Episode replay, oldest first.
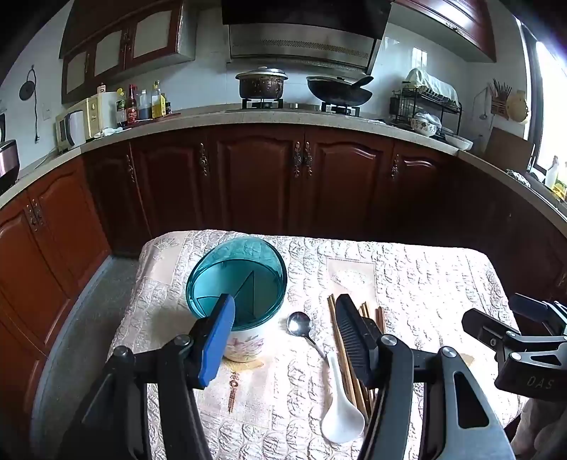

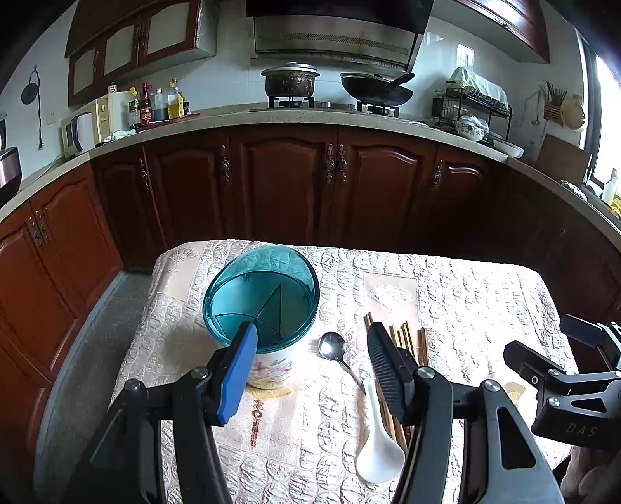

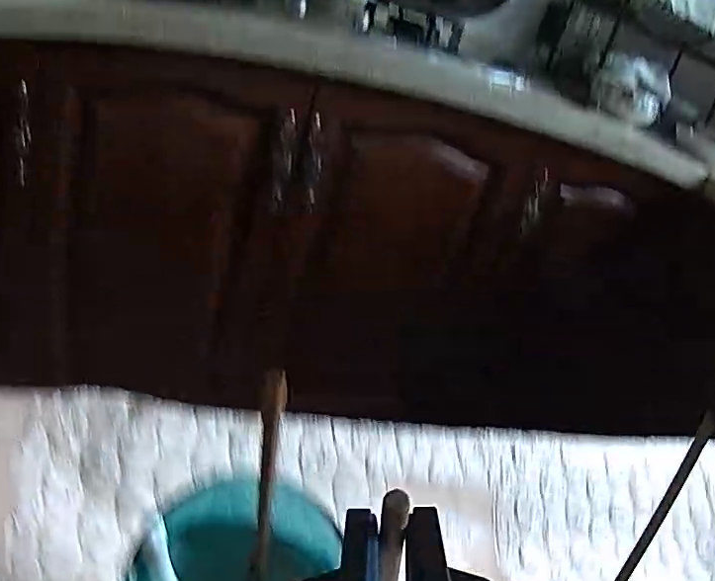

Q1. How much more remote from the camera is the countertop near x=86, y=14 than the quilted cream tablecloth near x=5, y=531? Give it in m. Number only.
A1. 0.36

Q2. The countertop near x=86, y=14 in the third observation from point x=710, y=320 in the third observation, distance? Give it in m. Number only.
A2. 1.19

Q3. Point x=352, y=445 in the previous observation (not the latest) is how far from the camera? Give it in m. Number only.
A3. 0.22

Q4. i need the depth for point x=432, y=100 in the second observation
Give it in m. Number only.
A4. 1.06

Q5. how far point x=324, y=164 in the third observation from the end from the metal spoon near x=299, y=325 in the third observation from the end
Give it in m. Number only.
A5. 0.73

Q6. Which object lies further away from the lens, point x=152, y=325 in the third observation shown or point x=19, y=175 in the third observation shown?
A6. point x=152, y=325 in the third observation shown

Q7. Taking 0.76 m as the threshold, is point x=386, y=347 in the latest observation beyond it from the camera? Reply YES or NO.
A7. YES

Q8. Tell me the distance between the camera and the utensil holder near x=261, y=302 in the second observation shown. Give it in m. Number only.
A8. 0.27

